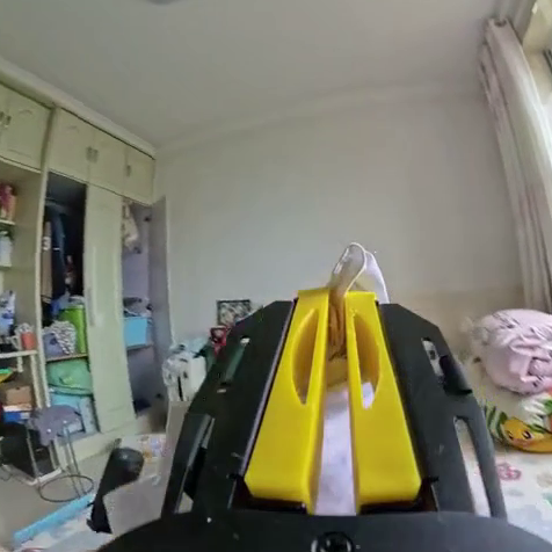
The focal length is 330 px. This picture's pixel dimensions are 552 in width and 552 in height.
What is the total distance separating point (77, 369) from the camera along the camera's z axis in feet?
10.553

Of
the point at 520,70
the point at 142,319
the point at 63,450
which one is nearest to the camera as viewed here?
the point at 520,70

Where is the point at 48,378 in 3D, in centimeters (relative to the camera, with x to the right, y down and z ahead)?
(-243.0, 99.1, 293.7)

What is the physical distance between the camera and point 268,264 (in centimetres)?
370.8

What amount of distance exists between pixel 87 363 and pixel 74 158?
7.464ft

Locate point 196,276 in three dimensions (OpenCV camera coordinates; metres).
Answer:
(-0.992, -0.003, 4.074)

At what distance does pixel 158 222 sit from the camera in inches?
173.38

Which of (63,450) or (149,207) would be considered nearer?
(63,450)

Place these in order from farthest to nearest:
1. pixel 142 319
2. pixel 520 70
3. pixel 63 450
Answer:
pixel 142 319 > pixel 63 450 > pixel 520 70

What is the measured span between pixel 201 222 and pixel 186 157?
1.033m

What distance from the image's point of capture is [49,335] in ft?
9.718

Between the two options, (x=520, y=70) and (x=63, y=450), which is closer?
(x=520, y=70)

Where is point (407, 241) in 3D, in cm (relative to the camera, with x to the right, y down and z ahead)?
(129.7, -35.9, 307.5)

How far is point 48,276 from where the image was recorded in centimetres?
301.7

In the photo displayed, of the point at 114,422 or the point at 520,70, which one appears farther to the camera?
the point at 114,422

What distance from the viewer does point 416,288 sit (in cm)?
299.5

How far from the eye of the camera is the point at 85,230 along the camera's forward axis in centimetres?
348.7

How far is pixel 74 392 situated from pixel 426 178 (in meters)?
4.348

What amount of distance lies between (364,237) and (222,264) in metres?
1.725

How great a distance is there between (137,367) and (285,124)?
367.5 centimetres

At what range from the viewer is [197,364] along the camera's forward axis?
3.412m

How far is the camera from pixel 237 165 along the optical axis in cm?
401.6

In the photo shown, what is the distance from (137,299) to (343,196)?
2.930m
